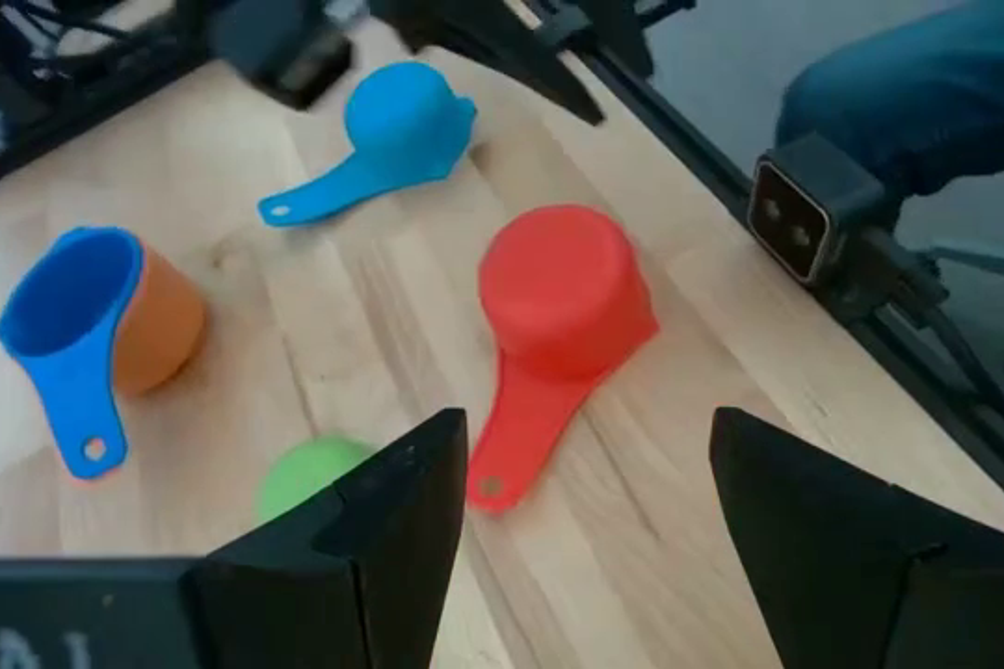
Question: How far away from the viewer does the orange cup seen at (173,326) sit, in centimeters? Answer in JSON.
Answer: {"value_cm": 32.5}

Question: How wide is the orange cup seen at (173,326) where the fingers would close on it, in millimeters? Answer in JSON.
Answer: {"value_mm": 47}

